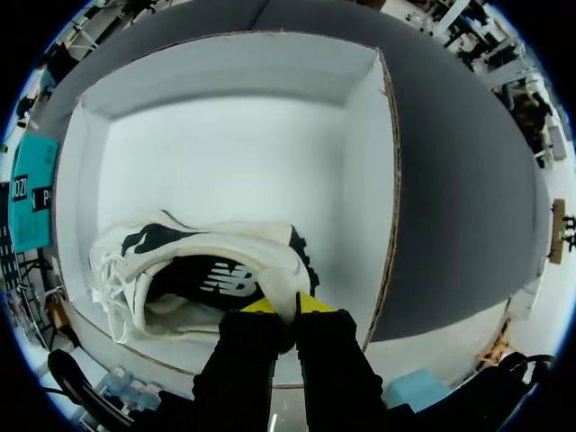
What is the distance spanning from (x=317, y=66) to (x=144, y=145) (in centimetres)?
23.7

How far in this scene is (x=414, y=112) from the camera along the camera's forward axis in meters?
0.205

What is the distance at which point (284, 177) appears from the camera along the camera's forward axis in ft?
0.661

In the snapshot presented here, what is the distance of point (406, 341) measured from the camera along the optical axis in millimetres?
233

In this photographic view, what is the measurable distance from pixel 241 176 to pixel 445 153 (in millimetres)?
305

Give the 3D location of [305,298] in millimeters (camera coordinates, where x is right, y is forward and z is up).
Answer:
(10, 107, -46)

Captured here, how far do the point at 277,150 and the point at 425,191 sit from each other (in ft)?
0.672

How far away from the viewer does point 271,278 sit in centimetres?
11.3

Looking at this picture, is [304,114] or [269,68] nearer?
[269,68]

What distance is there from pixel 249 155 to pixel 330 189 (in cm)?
9.7

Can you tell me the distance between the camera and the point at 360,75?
134mm

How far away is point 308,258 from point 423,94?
0.329 m

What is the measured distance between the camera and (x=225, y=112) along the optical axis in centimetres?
19.5

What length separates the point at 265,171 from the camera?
0.200 m

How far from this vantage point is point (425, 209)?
0.699 feet

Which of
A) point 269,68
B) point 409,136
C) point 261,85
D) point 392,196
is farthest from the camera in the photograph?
point 409,136

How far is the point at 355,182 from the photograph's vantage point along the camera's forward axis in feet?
0.556

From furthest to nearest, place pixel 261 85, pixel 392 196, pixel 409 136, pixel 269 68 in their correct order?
pixel 409 136 > pixel 261 85 > pixel 269 68 > pixel 392 196

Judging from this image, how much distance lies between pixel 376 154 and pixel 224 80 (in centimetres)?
18.2

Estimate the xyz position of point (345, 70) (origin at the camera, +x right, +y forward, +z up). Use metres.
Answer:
(0.054, 0.133, 0.143)

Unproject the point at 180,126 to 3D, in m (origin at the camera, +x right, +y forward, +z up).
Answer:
(-0.138, 0.193, 0.121)

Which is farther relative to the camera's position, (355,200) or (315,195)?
(315,195)

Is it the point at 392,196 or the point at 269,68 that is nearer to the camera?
the point at 392,196
